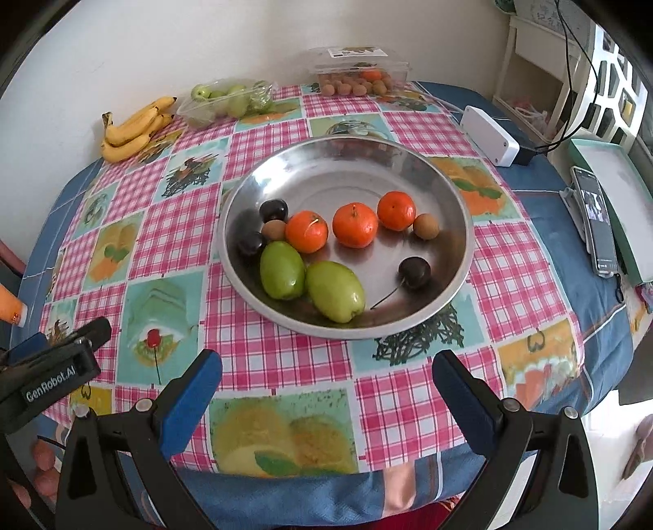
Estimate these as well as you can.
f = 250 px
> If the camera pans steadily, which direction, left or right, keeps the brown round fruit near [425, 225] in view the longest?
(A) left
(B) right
(B)
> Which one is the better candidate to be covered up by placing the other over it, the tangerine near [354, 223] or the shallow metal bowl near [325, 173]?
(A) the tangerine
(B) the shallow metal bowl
(A)
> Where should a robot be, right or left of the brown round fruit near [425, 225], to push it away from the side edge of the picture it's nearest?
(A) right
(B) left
(A)
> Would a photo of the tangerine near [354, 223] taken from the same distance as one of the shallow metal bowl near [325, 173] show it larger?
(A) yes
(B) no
(B)
